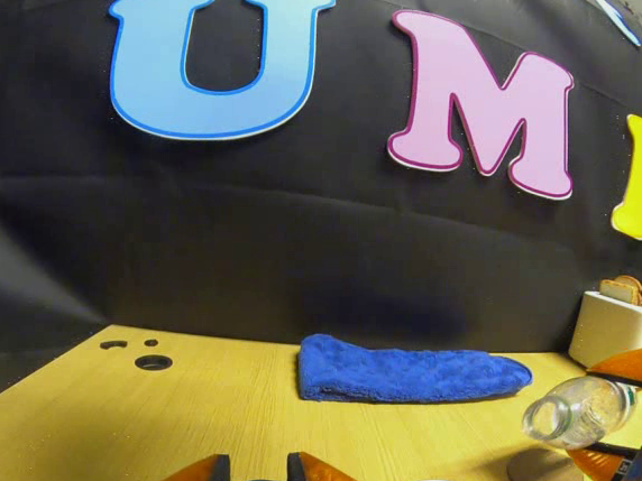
I need to know if the point at x=161, y=450 is closer than 4 inches to the camera. (Y/N)
Answer:
N.
Checking: how far is the point at x=537, y=285 from the point at x=161, y=450?
Answer:
24.9 inches.
Please tell me the depth of the point at x=471, y=267 as seen from the camera.
Answer:
21.4 inches.
Say whether the point at x=391, y=382 sits closer to the lens than the point at x=51, y=421 does. (Y/N)
Answer:
N.
Q: distance between the point at x=47, y=181 and the blue towel near x=407, y=373?
Answer:
24.5 inches.
what is distance of the blue towel near x=407, y=373 to the camera
Answer:
18.6 inches.
Quick one: depth of the point at x=47, y=181?
Answer:
16.9 inches.
